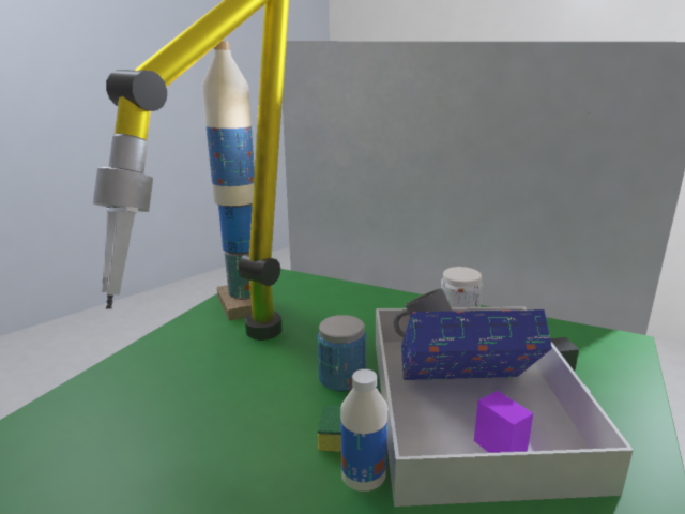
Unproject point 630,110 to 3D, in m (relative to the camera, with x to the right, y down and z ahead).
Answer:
(0.614, -0.311, 0.998)

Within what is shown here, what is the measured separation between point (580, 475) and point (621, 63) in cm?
82.8

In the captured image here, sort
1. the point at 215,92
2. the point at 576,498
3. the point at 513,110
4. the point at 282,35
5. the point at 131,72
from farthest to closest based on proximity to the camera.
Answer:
1. the point at 513,110
2. the point at 215,92
3. the point at 282,35
4. the point at 131,72
5. the point at 576,498

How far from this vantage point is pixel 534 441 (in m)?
0.709

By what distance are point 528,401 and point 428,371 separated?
0.571 feet

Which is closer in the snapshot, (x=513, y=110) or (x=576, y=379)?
(x=576, y=379)

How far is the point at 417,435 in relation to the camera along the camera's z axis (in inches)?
28.80

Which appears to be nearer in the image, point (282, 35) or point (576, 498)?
point (576, 498)

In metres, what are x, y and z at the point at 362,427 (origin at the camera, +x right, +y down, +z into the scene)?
(0.025, 0.211, 0.606)

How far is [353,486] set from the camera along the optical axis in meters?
0.644

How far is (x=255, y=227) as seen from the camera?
954mm

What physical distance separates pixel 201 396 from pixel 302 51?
0.897m

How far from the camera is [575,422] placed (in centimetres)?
73.6

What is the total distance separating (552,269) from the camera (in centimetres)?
117.9

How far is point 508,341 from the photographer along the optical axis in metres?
0.718

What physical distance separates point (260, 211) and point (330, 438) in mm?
442

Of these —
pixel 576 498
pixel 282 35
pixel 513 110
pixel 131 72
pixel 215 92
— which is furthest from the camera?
pixel 513 110

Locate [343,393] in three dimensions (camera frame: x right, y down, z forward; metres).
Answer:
(0.002, 0.232, 0.838)

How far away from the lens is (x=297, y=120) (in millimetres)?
1364

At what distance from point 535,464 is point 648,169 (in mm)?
748

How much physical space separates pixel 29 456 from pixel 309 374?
0.418 m

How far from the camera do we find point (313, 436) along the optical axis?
743mm
